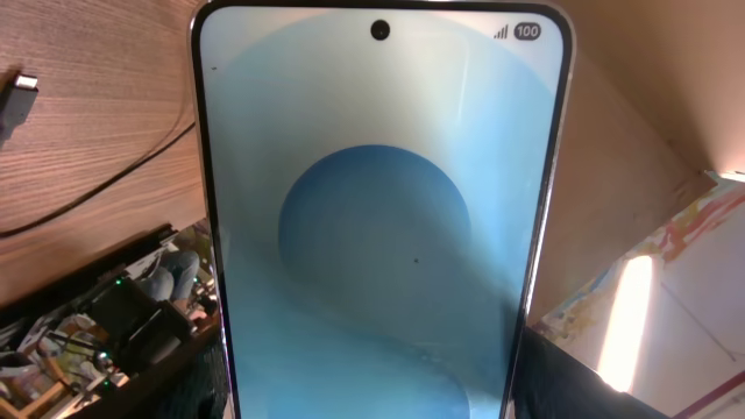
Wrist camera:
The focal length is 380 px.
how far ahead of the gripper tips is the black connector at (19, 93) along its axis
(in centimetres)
12.9 centimetres

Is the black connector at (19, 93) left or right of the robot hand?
left

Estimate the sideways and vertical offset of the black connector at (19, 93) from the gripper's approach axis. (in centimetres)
left 18.2 centimetres; up 4.2 centimetres

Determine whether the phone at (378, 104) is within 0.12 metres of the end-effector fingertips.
yes

